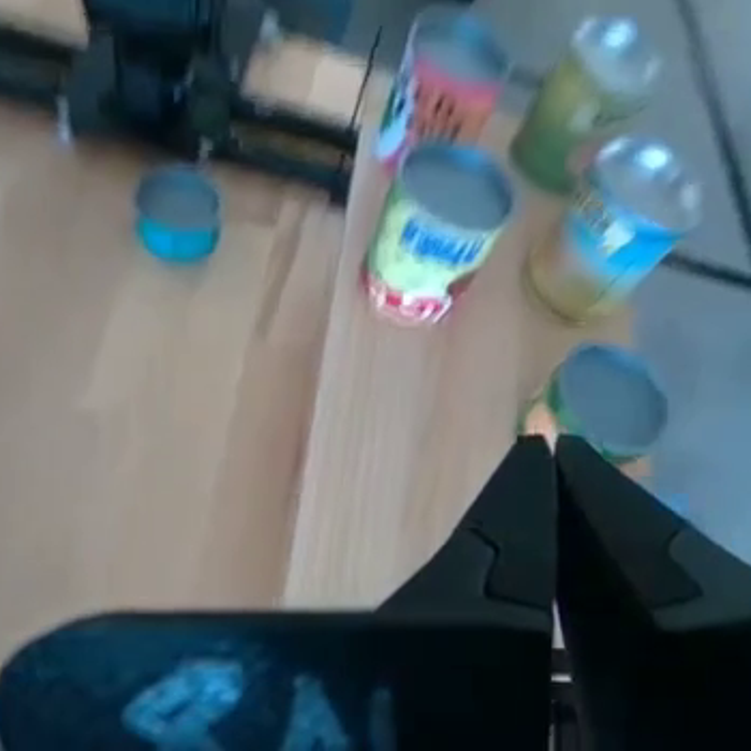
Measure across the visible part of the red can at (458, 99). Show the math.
Physical size ≈ 6.4 cm
Endpoints: (395, 79), (493, 111)
Apparent size = √((493 - 395)² + (111 - 79)²) = 103 px
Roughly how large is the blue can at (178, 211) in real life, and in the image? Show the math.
Physical size ≈ 7.7 cm
Endpoints: (178, 166), (178, 262)
Apparent size = 262 - 166 = 96 px
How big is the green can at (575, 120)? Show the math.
Physical size ≈ 12.4 cm
Endpoints: (533, 183), (637, 28)
Apparent size = √((637 - 533)² + (183 - 28)²) = 187 px
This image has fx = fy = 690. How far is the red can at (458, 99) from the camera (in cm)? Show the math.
Distance from the camera = focal length × physical size / apparent size = 690 × 6.4 / 103 = 42.9 cm
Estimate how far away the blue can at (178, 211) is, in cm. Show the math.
Distance from the camera = focal length × physical size / apparent size = 690 × 7.7 / 96 = 55.3 cm
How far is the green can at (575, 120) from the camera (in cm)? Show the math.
Distance from the camera = focal length × physical size / apparent size = 690 × 12.4 / 187 = 45.8 cm
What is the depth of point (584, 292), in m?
0.420
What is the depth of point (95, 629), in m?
0.033
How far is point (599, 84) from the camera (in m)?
0.434
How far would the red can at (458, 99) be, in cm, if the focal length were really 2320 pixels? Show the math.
Distance from the camera = focal length × physical size / apparent size = 2320 × 6.4 / 103 = 144.2 cm
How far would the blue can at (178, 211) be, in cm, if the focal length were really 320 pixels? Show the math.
Distance from the camera = focal length × physical size / apparent size = 320 × 7.7 / 96 = 25.7 cm
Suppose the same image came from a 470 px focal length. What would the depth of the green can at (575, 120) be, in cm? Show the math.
Distance from the camera = focal length × physical size / apparent size = 470 × 12.4 / 187 = 31.2 cm
